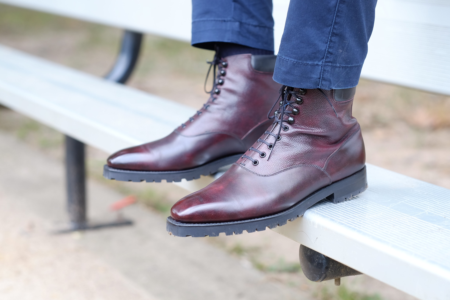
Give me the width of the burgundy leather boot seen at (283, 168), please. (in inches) 5.1 inches
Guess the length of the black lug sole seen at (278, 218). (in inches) 11.6 inches
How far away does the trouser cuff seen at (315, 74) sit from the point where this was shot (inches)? 38.7 inches
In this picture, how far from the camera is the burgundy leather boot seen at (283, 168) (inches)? 39.4 inches
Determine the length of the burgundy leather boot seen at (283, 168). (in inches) 12.5 inches
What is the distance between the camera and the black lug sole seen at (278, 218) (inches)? 38.4 inches
